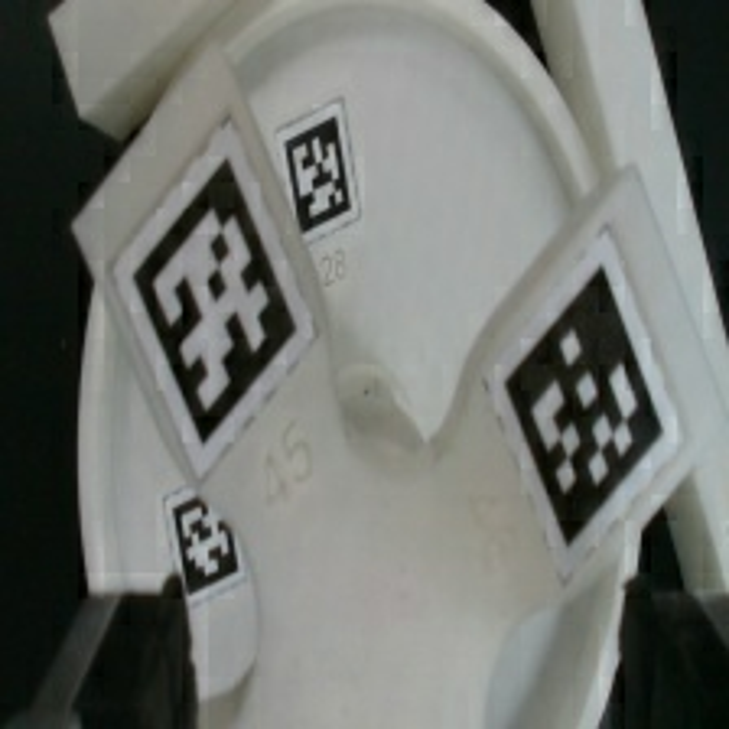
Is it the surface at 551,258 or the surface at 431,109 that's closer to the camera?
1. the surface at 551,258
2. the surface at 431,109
1
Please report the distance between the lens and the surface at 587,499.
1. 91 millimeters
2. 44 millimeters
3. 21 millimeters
1
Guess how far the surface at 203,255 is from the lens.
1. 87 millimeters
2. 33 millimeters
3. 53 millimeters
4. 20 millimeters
1
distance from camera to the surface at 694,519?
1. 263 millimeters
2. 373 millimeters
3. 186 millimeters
3
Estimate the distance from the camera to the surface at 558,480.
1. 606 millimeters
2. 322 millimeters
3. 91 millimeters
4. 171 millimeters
3
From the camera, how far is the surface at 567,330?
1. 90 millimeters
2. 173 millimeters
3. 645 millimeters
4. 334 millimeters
1
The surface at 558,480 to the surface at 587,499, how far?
6 millimeters
